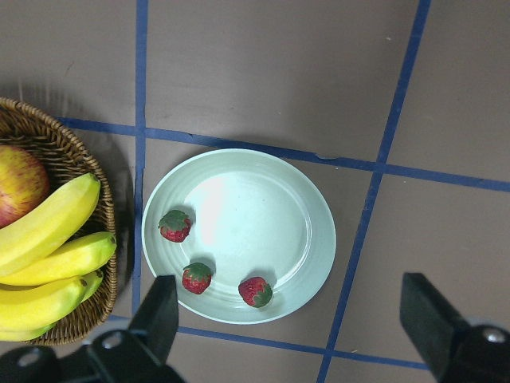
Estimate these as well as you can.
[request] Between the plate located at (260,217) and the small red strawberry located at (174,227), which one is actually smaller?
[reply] the small red strawberry
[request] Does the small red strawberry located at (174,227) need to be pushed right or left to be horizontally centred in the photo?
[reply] right
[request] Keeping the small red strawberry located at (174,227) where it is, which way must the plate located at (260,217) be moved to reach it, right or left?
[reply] left
